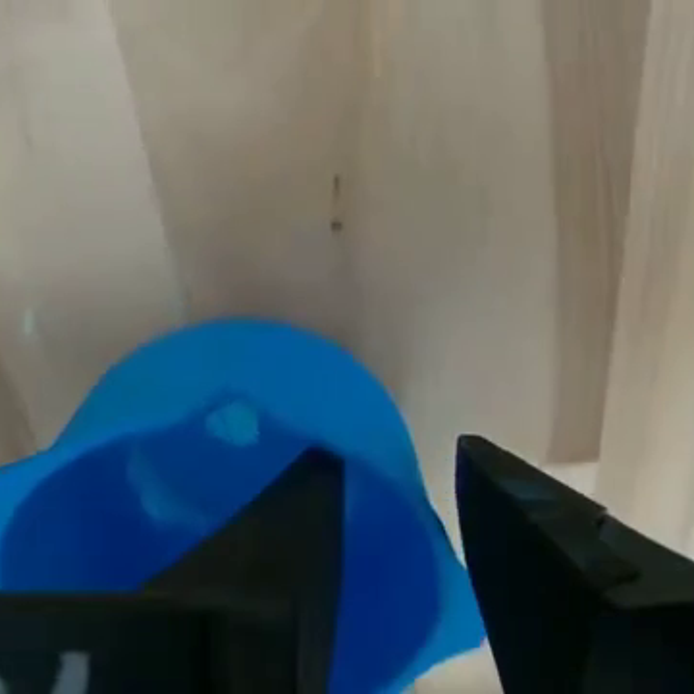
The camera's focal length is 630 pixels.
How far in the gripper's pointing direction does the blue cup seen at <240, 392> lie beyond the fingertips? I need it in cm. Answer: About 1 cm
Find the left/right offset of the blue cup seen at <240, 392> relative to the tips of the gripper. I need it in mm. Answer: 31 mm to the left
